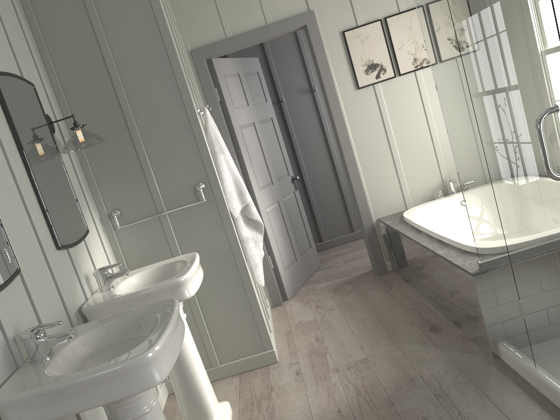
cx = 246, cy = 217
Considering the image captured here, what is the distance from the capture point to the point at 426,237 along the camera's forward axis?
3.12 meters

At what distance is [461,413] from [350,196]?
3375mm

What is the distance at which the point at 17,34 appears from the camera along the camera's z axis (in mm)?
2573

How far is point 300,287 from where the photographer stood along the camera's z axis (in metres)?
4.38

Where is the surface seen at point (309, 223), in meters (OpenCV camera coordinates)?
(0.70, 0.06, 5.34)

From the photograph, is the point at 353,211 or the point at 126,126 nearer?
the point at 126,126

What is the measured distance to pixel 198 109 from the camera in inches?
119

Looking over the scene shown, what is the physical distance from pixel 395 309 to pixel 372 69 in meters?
1.87

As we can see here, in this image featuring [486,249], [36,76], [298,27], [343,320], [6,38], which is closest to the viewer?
[486,249]

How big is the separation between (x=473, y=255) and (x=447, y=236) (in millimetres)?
341

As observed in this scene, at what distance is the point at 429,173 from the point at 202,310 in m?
2.20

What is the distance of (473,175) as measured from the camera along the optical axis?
212cm

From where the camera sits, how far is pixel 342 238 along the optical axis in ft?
17.5

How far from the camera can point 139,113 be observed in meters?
2.87

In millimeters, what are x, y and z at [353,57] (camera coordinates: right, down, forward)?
(844, -1254, 3792)

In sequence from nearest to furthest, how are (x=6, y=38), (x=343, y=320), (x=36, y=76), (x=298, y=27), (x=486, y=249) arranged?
(x=486, y=249), (x=6, y=38), (x=36, y=76), (x=343, y=320), (x=298, y=27)

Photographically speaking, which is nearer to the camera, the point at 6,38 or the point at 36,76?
the point at 6,38

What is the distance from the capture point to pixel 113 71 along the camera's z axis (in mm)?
2821

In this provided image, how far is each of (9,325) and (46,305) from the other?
0.32 meters

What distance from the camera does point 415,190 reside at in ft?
13.0

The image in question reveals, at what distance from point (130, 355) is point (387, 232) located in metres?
2.81

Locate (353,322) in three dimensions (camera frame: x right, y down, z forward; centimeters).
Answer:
(74, 72, 333)

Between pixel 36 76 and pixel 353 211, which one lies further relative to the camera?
pixel 353 211
